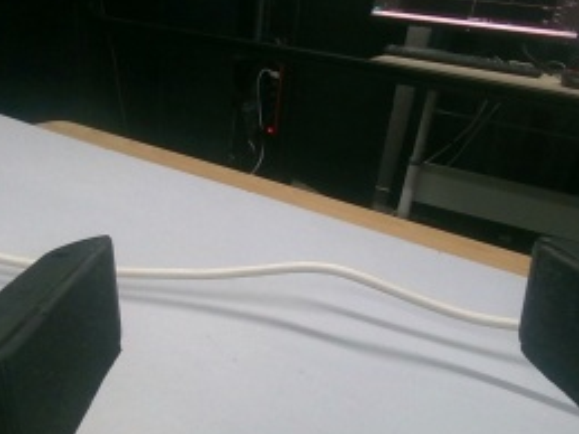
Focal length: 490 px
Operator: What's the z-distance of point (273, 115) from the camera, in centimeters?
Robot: 232 cm
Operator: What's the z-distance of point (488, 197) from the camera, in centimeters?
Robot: 185 cm
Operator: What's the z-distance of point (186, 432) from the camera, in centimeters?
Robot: 23 cm
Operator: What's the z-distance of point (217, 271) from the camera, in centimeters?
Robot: 32 cm
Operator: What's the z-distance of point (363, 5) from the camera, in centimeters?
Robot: 201 cm
